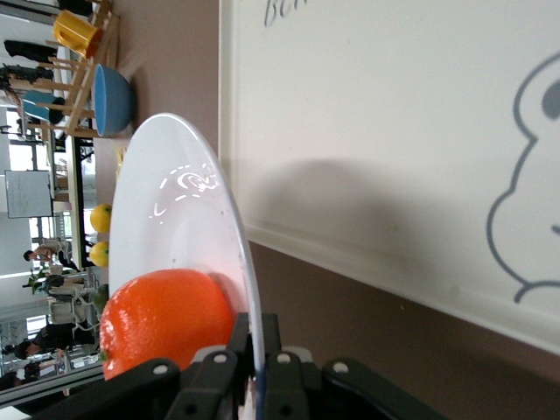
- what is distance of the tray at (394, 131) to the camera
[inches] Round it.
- 7in
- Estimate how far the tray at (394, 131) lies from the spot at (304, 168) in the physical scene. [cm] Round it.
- 8cm
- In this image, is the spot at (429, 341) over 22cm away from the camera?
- no
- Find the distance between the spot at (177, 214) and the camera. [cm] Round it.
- 23cm
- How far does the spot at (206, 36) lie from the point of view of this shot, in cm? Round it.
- 37cm
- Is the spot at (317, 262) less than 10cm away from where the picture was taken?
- no
